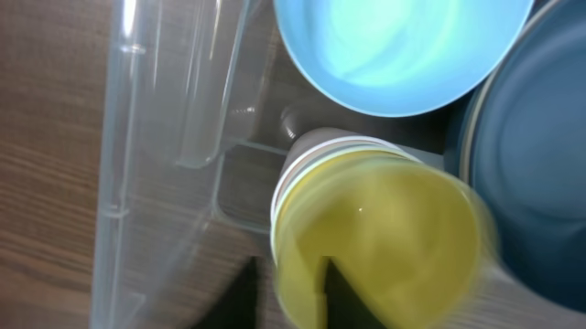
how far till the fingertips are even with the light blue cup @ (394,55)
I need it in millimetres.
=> 128 millimetres.
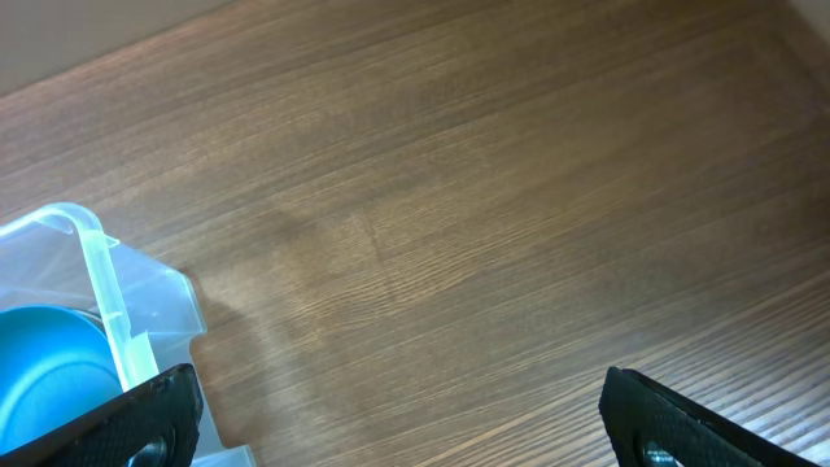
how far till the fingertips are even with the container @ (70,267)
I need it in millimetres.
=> 198 millimetres.
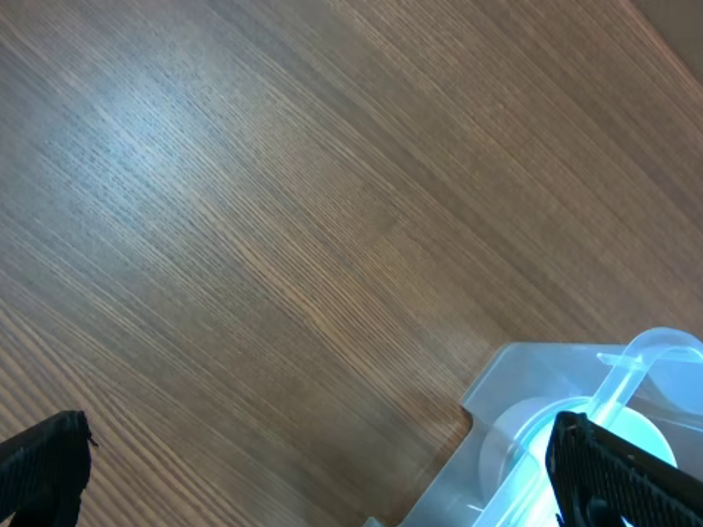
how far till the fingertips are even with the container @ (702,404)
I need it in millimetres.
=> 132 millimetres.
